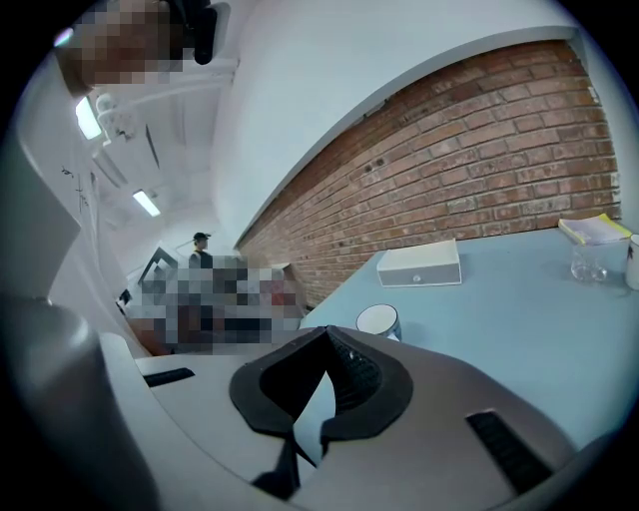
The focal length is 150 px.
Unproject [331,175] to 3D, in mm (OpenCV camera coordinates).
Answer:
(37, -464, 833)

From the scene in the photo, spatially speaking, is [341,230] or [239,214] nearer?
[341,230]

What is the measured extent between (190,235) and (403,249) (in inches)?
187.34

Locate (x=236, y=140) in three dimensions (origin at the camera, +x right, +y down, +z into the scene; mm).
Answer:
(-921, -1169, 1203)

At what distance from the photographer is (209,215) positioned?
351.3 centimetres

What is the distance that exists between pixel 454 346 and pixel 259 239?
94.63 inches

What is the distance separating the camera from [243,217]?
6.253 ft

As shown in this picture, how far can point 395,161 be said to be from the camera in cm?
56.7

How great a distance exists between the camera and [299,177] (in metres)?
1.024

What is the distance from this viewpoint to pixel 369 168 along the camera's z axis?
663 mm

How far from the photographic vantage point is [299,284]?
6.038 ft

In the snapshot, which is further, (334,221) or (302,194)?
(302,194)

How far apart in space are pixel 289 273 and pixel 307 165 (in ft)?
4.451

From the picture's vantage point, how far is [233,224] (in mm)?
2496

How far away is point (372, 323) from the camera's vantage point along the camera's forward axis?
0.242m

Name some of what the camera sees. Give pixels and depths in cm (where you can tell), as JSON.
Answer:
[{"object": "blue-walled white-lined cup", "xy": [379, 320], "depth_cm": 24.2}, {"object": "clear glass vessel", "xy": [588, 262]}]

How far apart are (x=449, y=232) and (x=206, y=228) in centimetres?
480.3
